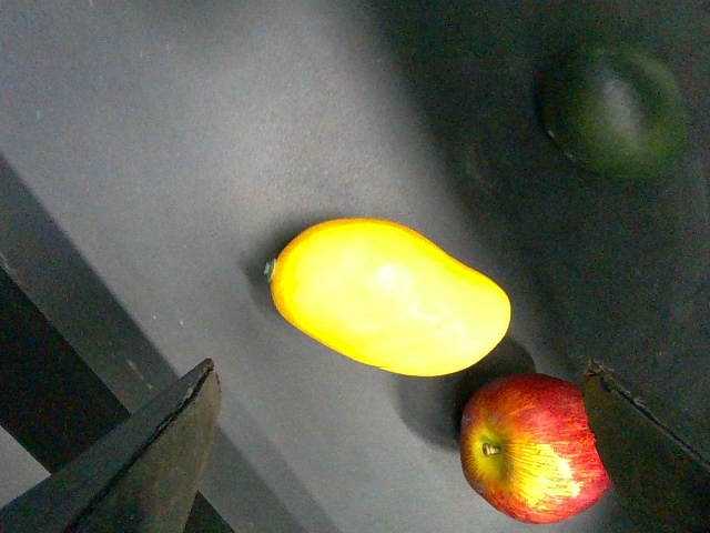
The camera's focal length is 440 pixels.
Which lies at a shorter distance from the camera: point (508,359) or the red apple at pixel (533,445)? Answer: the red apple at pixel (533,445)
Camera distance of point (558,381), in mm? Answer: 219 mm
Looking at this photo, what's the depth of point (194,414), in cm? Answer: 8.4 cm
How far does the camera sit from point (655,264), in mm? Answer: 290 mm
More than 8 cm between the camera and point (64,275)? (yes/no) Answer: yes
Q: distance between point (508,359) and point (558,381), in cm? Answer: 4.2 cm
